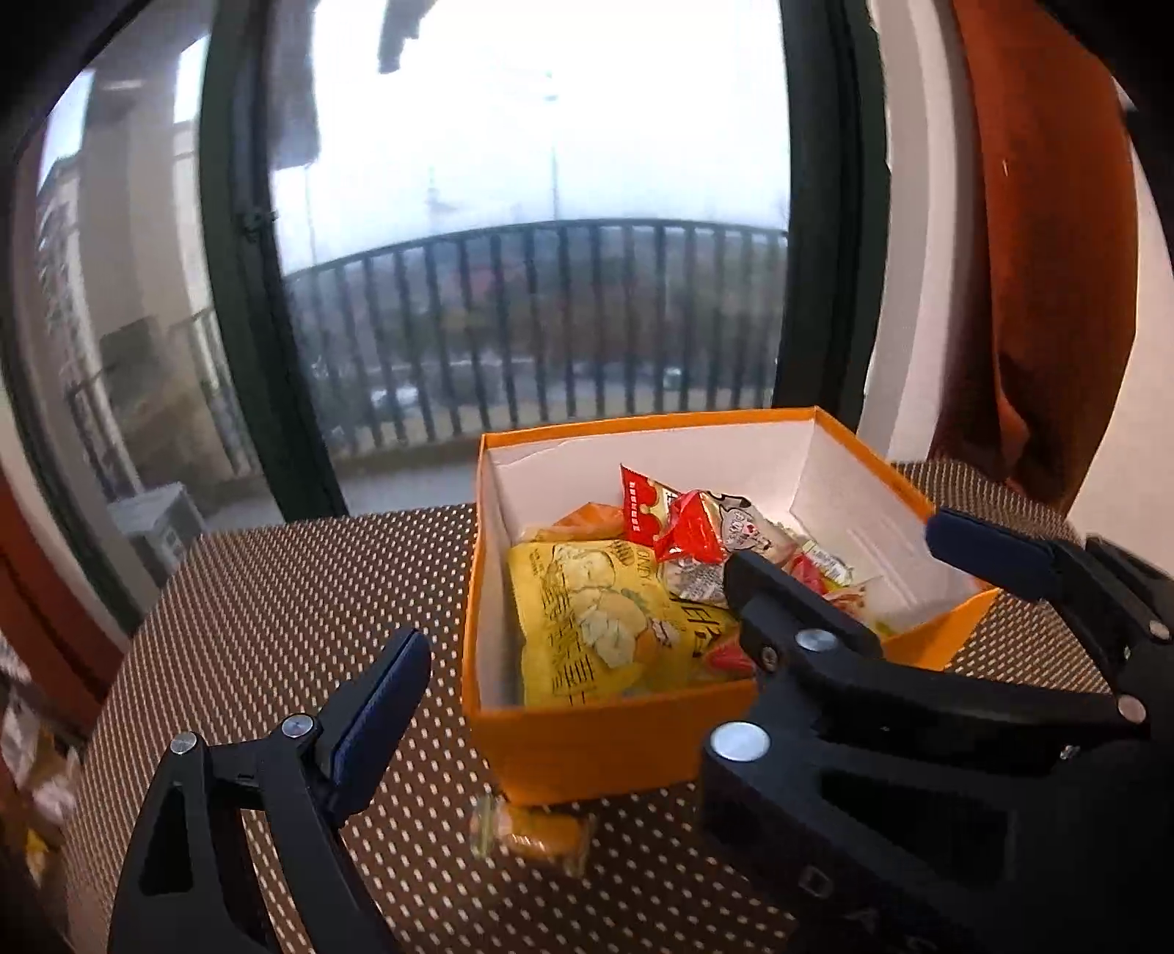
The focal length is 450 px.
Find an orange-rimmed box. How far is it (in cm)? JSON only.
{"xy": [797, 461], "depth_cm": 39.2}
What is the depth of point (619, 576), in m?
0.272
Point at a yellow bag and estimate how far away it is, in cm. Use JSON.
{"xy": [605, 630], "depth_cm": 23.4}
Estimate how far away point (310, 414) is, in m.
0.559
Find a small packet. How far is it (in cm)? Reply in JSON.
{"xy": [527, 833], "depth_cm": 19.3}
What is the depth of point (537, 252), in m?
0.499
